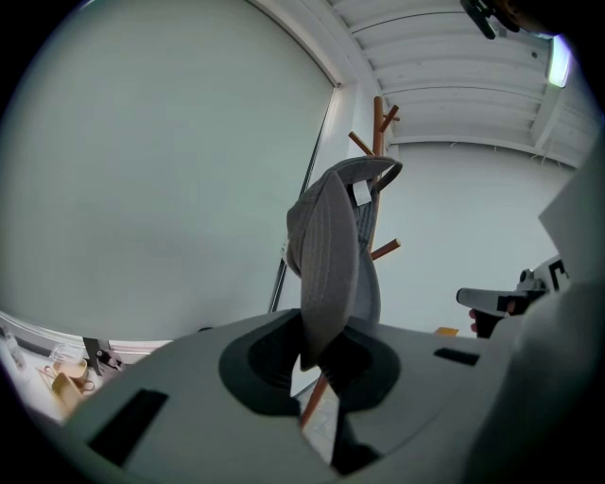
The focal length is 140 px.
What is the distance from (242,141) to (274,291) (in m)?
0.784

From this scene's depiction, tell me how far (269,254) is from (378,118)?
2.406 ft

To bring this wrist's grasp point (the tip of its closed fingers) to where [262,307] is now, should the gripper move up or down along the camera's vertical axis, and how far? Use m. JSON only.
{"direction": "down", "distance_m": 0.312}

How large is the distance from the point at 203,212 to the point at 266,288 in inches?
19.45

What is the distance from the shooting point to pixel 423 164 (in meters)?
1.212

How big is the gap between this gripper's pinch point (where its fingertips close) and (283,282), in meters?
0.731

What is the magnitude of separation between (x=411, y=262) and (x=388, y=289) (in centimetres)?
36.0

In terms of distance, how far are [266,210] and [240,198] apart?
141 millimetres

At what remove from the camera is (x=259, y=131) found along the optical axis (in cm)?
55.5

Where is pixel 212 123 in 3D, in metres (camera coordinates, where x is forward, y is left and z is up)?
(0.400, 0.357, 0.469)

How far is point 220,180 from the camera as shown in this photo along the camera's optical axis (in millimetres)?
489

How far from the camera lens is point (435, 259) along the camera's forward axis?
41.27 inches

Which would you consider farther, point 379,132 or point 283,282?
point 283,282

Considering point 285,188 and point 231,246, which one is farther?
point 285,188

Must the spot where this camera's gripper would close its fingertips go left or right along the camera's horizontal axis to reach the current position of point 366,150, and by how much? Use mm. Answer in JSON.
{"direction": "right", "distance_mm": 160}

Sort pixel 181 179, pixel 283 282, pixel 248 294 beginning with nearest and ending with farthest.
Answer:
pixel 181 179 < pixel 248 294 < pixel 283 282

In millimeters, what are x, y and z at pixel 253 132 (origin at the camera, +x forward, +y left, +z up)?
(537, 228, 506)

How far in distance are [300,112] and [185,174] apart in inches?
29.18

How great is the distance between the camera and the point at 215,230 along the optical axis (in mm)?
512

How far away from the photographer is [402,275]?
1.220 m

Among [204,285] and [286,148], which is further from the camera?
[286,148]

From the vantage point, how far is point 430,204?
114.2 cm

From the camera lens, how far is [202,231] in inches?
18.77

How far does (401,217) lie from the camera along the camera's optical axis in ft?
4.340

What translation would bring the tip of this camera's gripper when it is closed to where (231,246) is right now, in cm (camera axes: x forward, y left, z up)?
(46.2, 31.9, 3.9)

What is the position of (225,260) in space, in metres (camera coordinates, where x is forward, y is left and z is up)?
(0.561, 0.334, -0.075)

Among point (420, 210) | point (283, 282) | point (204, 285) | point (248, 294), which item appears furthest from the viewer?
point (420, 210)
